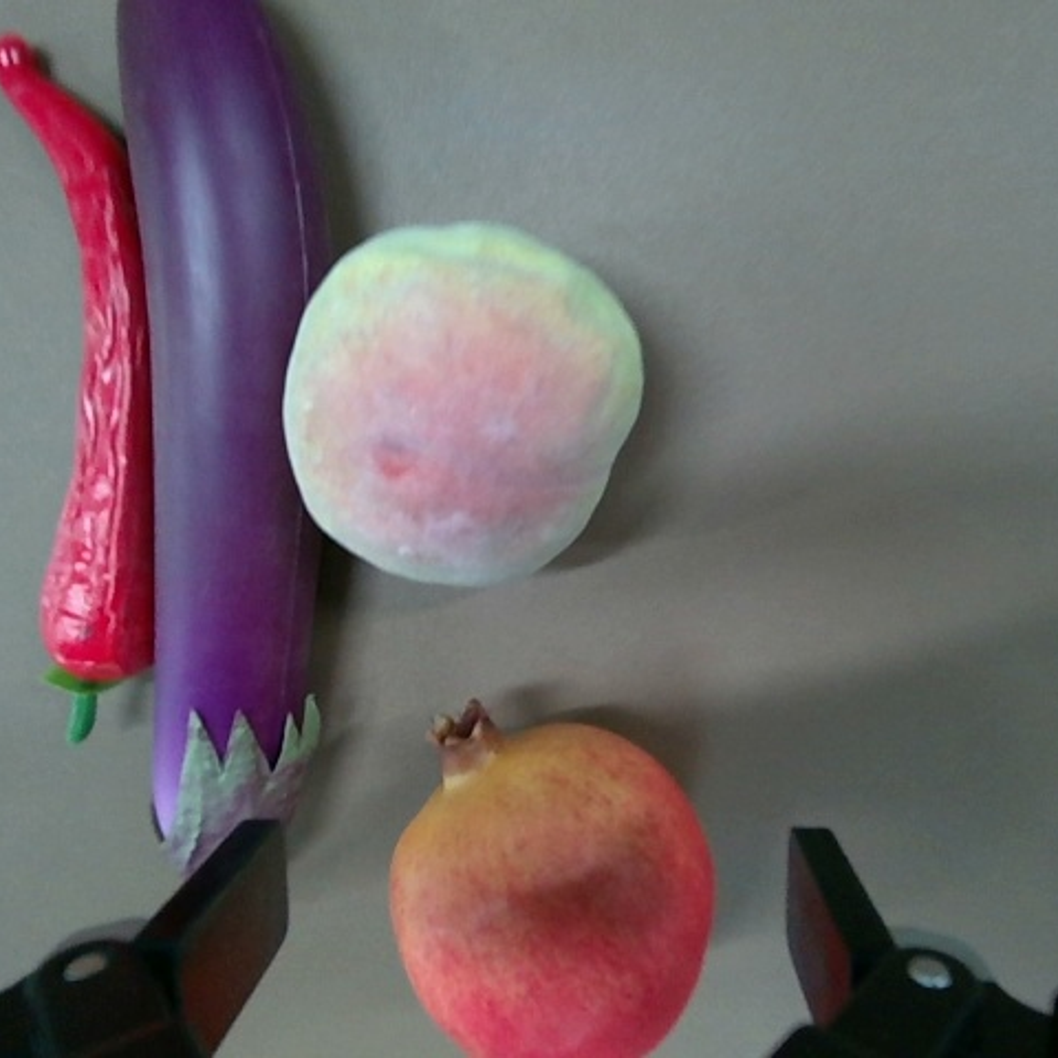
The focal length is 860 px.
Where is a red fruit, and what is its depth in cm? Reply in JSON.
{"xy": [554, 871], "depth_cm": 17.5}
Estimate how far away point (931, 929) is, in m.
0.237
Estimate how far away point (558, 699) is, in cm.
23.5
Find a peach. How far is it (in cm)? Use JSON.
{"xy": [466, 375], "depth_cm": 15.4}
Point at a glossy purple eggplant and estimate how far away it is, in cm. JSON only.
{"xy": [225, 175], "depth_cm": 18.2}
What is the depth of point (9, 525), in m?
0.241
